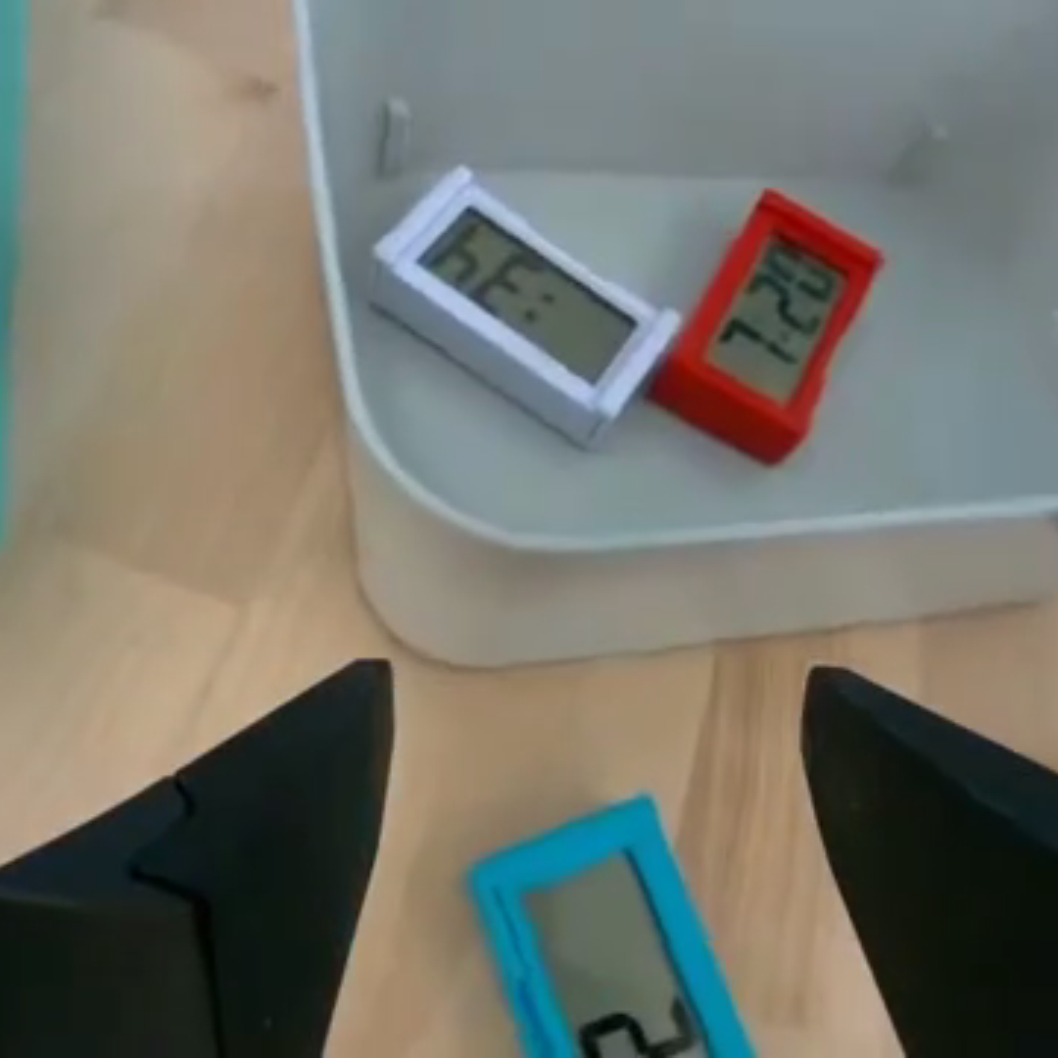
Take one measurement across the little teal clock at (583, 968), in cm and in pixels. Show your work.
Actual size ≈ 3.6 cm
Opposite edges: (506, 998), (701, 923)
Size in the image = √((701 − 506)² + (998 − 923)²) = 209 px
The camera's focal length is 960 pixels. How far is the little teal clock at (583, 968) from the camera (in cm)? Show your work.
Distance from the camera = focal length × actual size / size in the image = 960 × 3.6 / 209 = 16.5 cm
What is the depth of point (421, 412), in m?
0.208
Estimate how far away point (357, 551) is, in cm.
19.5
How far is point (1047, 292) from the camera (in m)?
0.242
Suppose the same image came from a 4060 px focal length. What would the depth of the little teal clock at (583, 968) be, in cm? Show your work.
Distance from the camera = focal length × actual size / size in the image = 4060 × 3.6 / 209 = 69.9 cm
